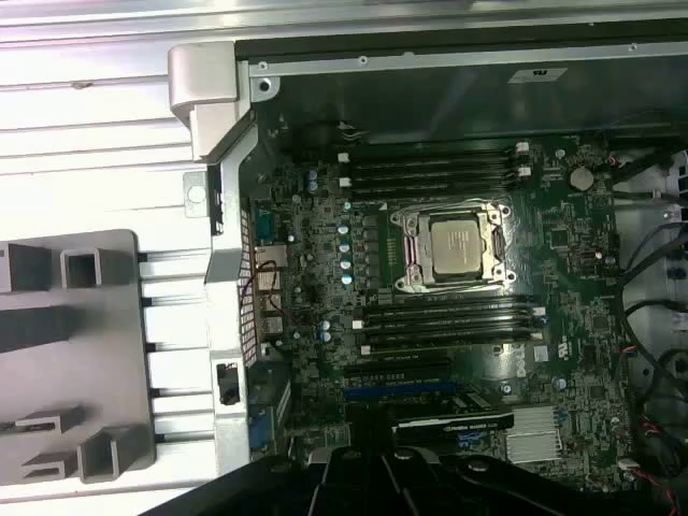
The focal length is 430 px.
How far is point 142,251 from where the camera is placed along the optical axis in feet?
1.226

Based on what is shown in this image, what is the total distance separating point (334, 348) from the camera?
35.4 cm

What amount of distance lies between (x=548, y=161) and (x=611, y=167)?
0.173 feet

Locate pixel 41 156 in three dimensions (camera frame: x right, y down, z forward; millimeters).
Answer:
(-268, -96, 375)

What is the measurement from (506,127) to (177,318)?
0.320 metres

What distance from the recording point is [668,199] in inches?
14.45

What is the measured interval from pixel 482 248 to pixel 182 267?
25.8 centimetres

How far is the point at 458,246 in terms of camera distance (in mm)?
352

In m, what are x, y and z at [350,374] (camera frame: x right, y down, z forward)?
(0.007, 0.091, 0.352)

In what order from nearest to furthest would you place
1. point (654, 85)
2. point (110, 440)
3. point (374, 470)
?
point (374, 470)
point (654, 85)
point (110, 440)

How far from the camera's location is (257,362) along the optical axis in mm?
322

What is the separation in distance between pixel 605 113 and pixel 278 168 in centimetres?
25.8

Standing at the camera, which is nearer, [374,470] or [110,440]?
[374,470]

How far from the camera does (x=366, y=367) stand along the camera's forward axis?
35.3 cm

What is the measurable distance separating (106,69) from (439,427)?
0.407 meters

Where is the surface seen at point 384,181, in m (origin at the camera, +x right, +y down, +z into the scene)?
(0.035, -0.070, 0.359)

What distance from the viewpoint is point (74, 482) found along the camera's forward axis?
365mm

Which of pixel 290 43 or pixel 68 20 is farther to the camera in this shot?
pixel 68 20

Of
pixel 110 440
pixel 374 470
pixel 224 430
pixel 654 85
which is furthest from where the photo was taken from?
pixel 110 440

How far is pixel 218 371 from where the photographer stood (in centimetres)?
20.4

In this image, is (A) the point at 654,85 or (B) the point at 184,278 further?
(B) the point at 184,278

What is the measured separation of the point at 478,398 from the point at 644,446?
0.168 meters

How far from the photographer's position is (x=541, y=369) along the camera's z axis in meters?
0.357
